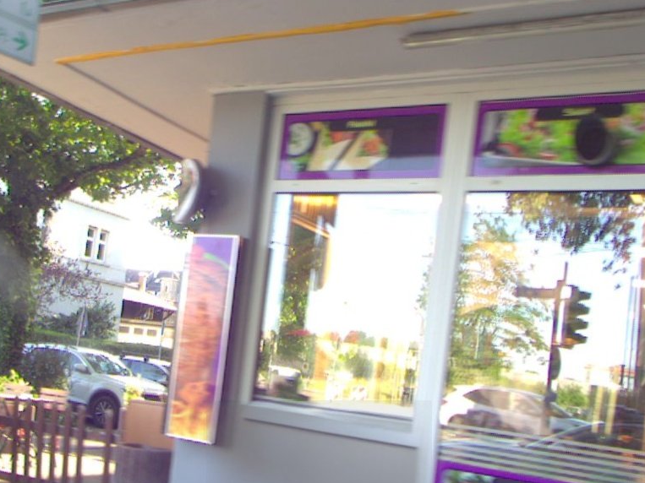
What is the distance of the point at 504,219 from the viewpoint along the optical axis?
9012mm

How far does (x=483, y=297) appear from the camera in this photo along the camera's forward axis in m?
8.95

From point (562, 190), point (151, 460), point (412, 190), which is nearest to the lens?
point (562, 190)

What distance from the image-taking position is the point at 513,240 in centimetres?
895

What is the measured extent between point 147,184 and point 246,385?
913cm

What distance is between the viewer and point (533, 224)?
8877mm

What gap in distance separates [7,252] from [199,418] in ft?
30.4

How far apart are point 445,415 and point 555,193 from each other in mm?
1405

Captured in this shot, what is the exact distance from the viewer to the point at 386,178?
5.72 m

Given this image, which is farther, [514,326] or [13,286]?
[13,286]

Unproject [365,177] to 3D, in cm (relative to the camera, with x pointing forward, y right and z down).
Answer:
(577, 26, -40)

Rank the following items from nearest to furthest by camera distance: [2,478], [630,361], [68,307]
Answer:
[2,478], [630,361], [68,307]

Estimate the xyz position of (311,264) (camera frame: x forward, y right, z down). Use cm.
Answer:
(978, -15, 26)

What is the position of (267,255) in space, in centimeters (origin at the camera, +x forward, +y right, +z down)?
(598, -40, 10)

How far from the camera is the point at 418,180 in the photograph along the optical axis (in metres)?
5.61

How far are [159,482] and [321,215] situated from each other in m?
2.74

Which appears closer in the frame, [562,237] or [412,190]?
[412,190]

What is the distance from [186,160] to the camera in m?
6.04

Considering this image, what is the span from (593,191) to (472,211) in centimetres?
72

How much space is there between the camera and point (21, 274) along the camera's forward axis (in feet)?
46.9

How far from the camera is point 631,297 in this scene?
8.40m

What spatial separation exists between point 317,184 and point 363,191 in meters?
0.34

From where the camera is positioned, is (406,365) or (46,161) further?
(46,161)
